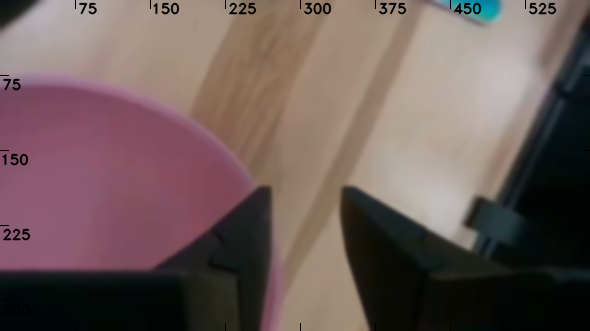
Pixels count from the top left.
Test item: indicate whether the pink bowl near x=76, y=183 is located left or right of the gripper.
left

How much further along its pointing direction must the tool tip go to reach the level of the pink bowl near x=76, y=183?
2.1 inches

